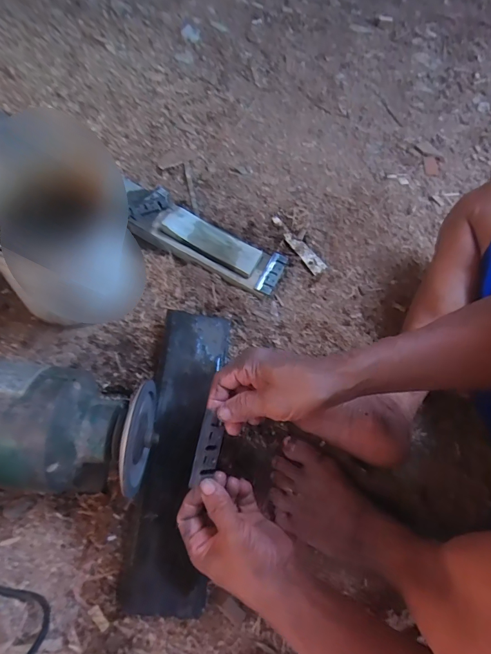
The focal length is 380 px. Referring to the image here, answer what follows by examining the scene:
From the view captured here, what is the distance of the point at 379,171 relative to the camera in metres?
0.81

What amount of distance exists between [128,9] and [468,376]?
1.25 metres

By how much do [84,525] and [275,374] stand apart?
13.15 inches

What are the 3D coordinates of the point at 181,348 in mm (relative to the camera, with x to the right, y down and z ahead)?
(-93, 31, 555)

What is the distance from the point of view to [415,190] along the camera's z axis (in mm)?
791

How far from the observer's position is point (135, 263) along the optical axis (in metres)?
0.64

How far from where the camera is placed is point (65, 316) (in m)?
0.56

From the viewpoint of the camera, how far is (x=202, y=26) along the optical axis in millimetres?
1025

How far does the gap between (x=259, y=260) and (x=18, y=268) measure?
0.36 metres

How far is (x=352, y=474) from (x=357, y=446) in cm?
3.8

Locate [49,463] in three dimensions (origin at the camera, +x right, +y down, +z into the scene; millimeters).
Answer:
(-184, 128, 357)

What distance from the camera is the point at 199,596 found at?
0.44 metres

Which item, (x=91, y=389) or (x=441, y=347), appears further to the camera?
(x=91, y=389)

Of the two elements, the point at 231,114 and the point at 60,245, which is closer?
the point at 60,245

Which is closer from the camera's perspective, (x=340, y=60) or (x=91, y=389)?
(x=91, y=389)

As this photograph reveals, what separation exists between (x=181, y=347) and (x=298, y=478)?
9.59 inches

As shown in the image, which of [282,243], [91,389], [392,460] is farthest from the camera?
[282,243]

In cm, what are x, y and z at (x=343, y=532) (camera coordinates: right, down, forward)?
(11.9, 25.0, 46.3)

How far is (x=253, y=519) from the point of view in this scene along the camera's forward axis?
1.377 ft

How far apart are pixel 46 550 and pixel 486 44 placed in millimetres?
1426

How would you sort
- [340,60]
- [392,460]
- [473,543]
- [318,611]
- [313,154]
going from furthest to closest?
[340,60] → [313,154] → [392,460] → [318,611] → [473,543]

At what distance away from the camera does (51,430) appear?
353 mm

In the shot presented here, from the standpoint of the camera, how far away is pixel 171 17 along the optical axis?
103.3 centimetres
